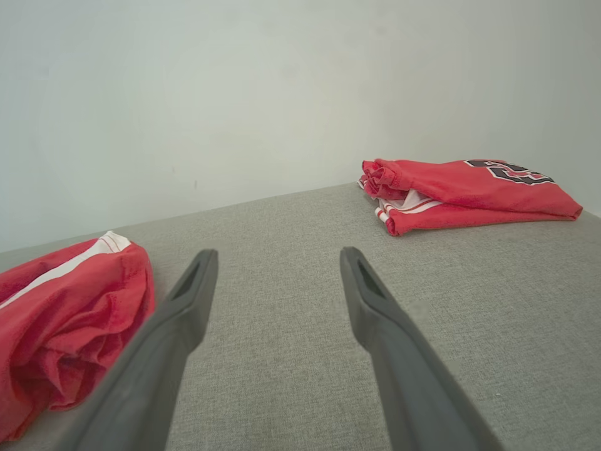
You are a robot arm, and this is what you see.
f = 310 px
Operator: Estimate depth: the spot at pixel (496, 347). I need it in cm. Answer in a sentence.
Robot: From the viewpoint of this photo, the spot at pixel (496, 347) is 19.7 centimetres away.
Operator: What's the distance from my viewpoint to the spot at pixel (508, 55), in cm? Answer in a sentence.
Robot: The range from the camera to the spot at pixel (508, 55) is 58.5 centimetres.
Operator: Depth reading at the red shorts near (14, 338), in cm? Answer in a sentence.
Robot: The red shorts near (14, 338) sits 16.0 centimetres from the camera.
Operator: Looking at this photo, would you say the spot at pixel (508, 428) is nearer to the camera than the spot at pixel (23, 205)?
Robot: Yep
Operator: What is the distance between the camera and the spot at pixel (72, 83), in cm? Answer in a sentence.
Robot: Along the camera's viewing axis, the spot at pixel (72, 83) is 52.5 centimetres out.
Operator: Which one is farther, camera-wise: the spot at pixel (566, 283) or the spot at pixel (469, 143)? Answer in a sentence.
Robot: Looking at the spot at pixel (566, 283) and the spot at pixel (469, 143), the one further back is the spot at pixel (469, 143).
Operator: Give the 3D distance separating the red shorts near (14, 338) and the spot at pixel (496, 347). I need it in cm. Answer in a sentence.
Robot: Between the red shorts near (14, 338) and the spot at pixel (496, 347), the distance is 29.5 centimetres.
